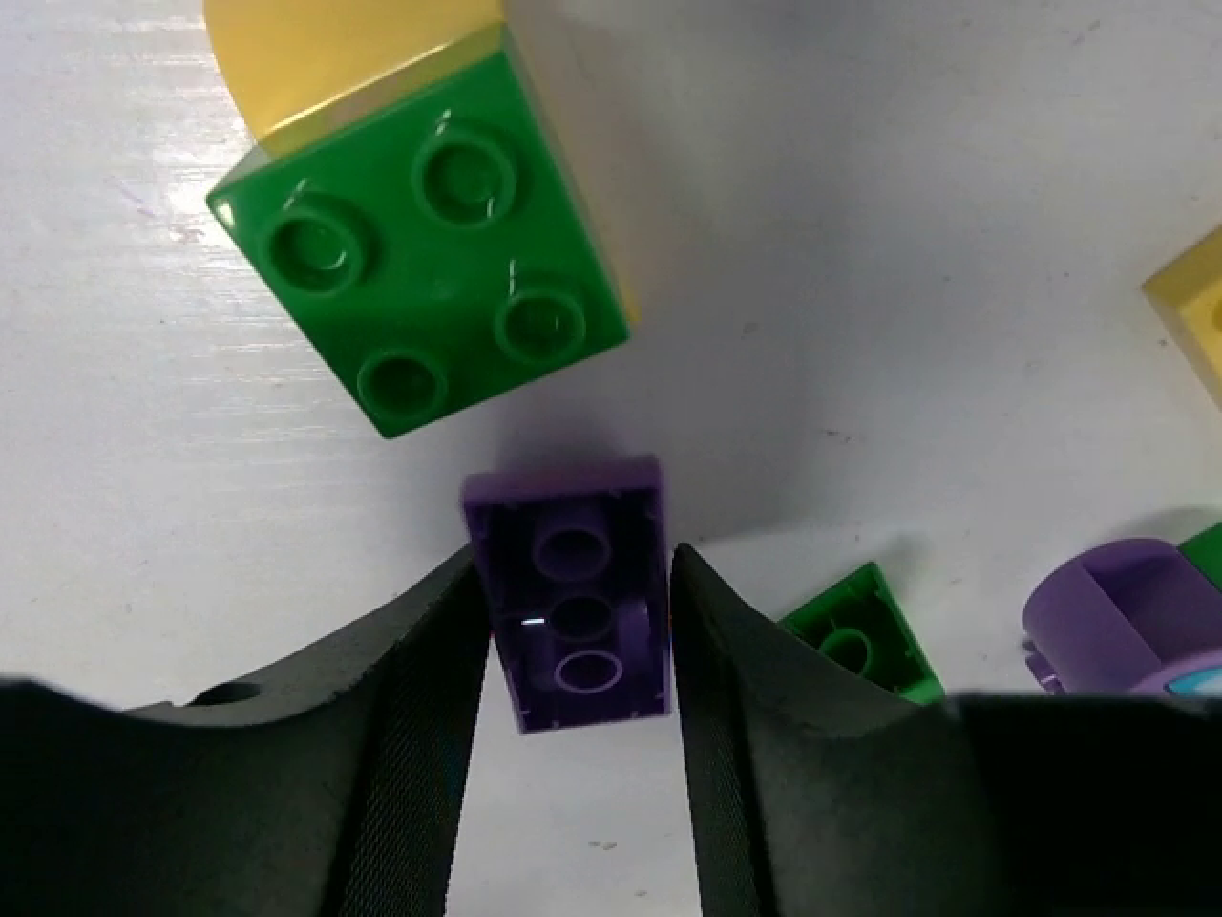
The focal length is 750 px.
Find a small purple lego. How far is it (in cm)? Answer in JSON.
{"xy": [569, 543], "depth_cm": 12.3}
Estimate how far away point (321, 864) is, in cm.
6.5
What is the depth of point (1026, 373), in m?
0.136
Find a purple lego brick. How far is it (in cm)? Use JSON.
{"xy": [1127, 610], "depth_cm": 15.8}
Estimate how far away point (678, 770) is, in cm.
20.9
